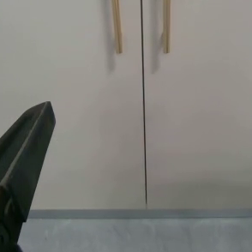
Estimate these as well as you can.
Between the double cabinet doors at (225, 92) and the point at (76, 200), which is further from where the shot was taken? the point at (76, 200)
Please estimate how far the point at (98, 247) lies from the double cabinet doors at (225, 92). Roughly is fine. 21 inches
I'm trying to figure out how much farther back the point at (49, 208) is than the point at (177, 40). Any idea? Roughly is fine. 11 inches
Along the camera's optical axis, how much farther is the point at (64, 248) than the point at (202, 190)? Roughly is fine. 4 inches
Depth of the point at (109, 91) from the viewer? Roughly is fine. 20 inches
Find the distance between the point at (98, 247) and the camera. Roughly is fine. 30 inches
